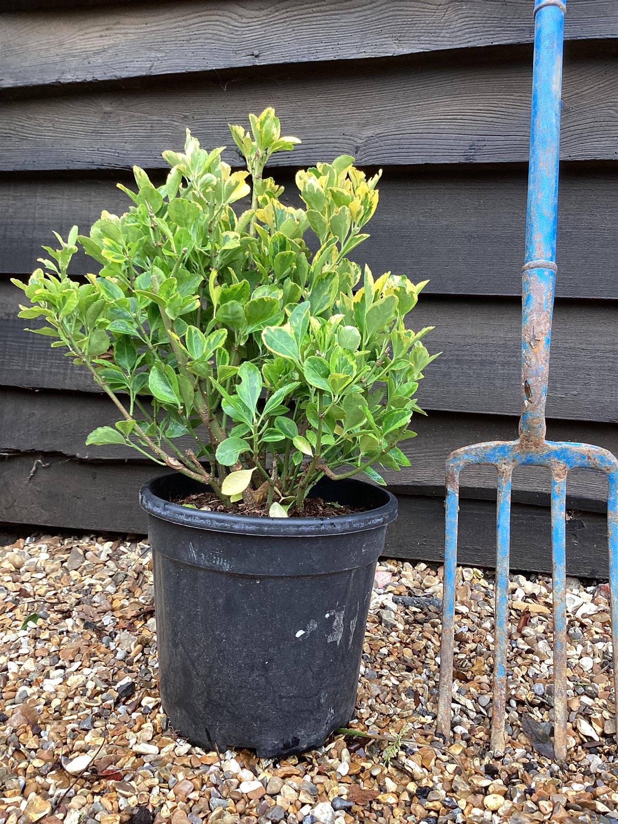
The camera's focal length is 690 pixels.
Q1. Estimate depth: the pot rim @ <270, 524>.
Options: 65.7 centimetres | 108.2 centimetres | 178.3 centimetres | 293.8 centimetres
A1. 65.7 centimetres

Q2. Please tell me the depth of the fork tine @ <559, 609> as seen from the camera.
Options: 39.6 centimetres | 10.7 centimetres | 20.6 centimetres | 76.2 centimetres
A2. 76.2 centimetres

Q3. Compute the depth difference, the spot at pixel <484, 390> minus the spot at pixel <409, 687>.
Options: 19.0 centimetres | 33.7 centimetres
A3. 19.0 centimetres

